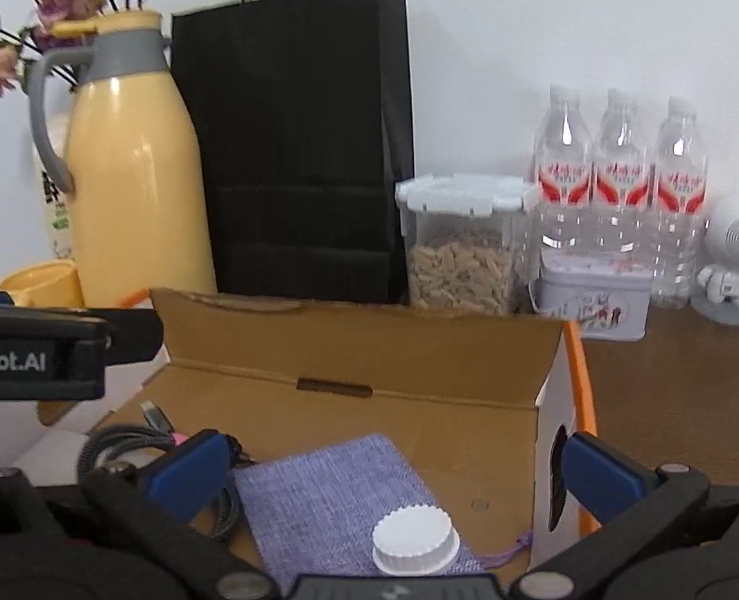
Tell me the distance from the camera to the spot at [175, 358]. Use inches. Roughly is fine.

17 in

Tell me the distance from the camera to the spot at [720, 25]. Use inches. Roughly is fine.

16 in

Tell me the distance from the camera to the spot at [717, 498]. Use inches. Roughly is fine.

3 in

Tell me the distance from the camera to the spot at [466, 430]. Use inches. Roughly is fine.

13 in

Tell me the distance from the camera to the spot at [361, 544]. Use inches. Roughly is fine.

9 in

Tell me the distance from the camera to the spot at [722, 117]. Use inches. Roughly is fine.

18 in

Checking: how far is the spot at [487, 499] from my camera right now (inches)? Roughly is fine.

11 in

